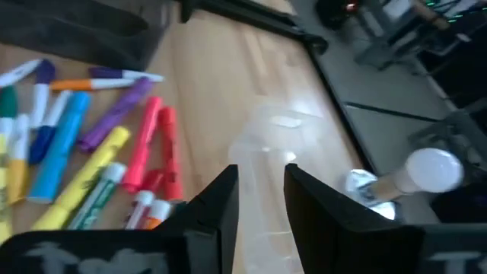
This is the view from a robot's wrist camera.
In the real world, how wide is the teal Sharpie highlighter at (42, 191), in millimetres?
About 17 millimetres, judging by the image.

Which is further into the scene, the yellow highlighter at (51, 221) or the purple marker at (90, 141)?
That would be the purple marker.

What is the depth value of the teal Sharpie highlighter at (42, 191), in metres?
About 0.203 metres.

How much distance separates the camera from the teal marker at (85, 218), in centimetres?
Roughly 20.6 centimetres.

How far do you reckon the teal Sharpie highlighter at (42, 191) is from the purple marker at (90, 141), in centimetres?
Close to 5.8 centimetres.

